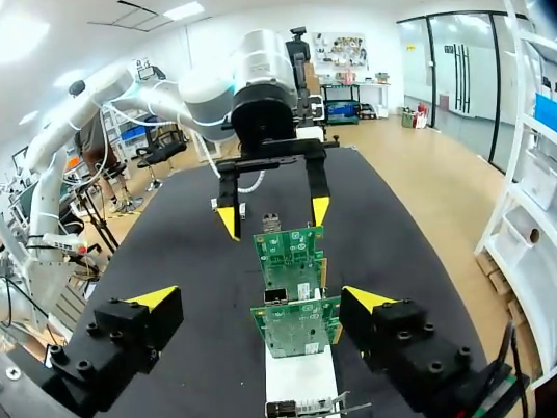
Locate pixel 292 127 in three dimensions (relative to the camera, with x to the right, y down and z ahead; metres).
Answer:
(0.017, -0.093, 0.239)

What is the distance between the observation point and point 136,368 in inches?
1.93

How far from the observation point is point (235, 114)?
21.4 centimetres

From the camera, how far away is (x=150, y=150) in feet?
6.85

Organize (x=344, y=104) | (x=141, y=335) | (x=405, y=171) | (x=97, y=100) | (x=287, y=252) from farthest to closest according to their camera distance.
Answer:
(x=344, y=104) → (x=405, y=171) → (x=97, y=100) → (x=287, y=252) → (x=141, y=335)

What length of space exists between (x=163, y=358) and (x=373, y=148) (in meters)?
2.89

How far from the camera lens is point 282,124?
0.757 feet

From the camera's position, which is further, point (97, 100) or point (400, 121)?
point (400, 121)

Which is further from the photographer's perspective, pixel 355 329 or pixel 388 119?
pixel 388 119

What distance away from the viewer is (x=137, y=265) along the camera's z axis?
384 millimetres

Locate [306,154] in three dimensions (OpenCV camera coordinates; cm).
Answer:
(3.2, -6.4, 25.1)

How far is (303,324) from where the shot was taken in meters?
0.15

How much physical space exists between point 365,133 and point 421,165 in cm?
122.5

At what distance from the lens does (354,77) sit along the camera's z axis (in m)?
3.50

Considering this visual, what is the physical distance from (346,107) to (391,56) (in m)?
1.71

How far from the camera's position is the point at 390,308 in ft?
0.22

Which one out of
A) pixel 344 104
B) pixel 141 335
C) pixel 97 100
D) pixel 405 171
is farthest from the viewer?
pixel 344 104

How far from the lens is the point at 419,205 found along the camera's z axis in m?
1.55

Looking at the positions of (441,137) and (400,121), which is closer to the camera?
(441,137)

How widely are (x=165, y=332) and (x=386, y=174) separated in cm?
227.6

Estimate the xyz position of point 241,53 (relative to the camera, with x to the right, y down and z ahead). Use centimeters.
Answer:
(-5.8, -25.7, 29.2)

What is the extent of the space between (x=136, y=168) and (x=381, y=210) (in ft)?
13.94

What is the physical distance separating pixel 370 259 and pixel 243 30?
4125 millimetres
